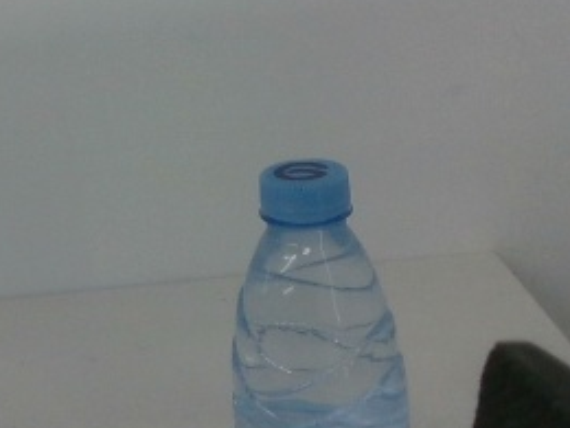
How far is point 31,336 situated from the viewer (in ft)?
1.984

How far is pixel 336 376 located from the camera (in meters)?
0.363

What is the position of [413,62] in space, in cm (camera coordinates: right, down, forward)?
(7.9, -9.4, 63.8)

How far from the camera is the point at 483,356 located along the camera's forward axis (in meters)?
0.578

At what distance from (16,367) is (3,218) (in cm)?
11.3

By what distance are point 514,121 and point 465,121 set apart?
30mm

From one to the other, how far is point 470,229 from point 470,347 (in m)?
0.122

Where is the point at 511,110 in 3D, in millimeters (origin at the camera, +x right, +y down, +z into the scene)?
(140, -66, 660)

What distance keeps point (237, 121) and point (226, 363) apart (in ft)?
0.511

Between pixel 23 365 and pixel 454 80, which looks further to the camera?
pixel 454 80

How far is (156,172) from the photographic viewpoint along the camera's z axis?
0.640 m

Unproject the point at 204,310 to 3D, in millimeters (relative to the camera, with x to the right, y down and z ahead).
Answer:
(-51, 62, 639)

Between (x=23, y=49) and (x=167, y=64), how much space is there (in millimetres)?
91

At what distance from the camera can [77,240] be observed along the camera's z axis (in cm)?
65.0

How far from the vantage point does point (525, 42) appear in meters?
0.643

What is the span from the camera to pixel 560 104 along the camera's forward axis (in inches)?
26.09

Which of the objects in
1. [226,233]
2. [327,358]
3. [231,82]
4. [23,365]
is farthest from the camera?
[226,233]

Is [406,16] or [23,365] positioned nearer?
[23,365]

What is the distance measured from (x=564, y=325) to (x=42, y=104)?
384 millimetres

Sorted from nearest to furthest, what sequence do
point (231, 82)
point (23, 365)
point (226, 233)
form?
point (23, 365)
point (231, 82)
point (226, 233)

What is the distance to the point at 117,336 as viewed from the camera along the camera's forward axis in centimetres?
60.5

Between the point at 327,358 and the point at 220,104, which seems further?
the point at 220,104

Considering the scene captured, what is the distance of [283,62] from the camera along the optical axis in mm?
625
